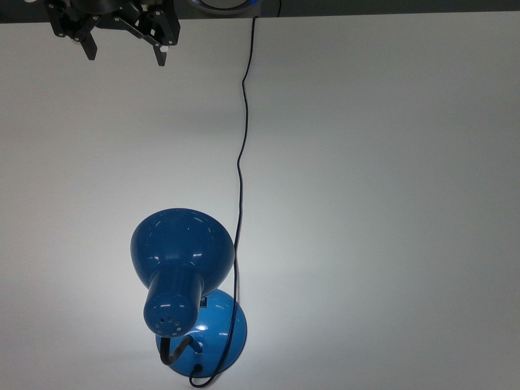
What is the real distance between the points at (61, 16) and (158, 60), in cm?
12.4
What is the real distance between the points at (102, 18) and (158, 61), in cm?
8.8
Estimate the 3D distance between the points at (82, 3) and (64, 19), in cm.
10.4
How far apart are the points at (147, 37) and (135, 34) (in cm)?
1.5
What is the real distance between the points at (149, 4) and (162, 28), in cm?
3.1
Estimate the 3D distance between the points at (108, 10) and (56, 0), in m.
0.08
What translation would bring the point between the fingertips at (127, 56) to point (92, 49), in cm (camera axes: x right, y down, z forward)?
-4.3, -0.6, -1.2
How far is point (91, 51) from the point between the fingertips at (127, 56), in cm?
4.6
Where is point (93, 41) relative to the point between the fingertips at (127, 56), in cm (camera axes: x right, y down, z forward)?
-4.3, -1.7, -0.9
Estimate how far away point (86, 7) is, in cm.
56.3
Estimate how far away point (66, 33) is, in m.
0.65
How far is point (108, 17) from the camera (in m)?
0.61
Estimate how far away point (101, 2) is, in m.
0.56
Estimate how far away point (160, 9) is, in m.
0.59
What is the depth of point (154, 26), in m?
0.64
